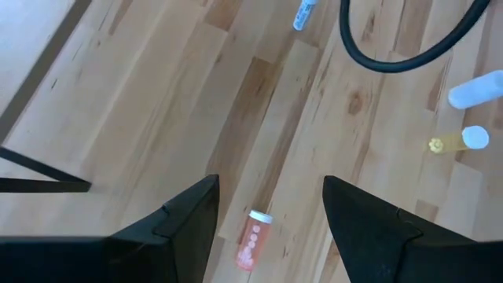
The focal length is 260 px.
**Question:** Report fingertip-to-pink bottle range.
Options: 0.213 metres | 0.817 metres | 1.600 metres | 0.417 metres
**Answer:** 0.213 metres

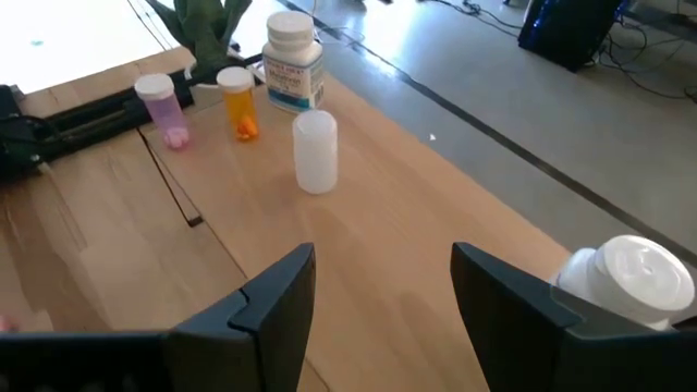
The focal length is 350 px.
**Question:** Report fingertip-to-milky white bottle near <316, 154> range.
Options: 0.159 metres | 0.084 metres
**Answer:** 0.159 metres

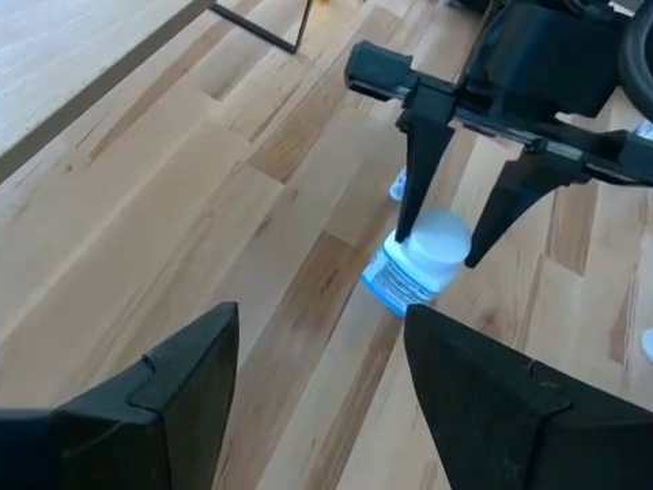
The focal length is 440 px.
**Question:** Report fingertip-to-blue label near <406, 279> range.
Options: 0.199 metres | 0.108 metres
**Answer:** 0.199 metres

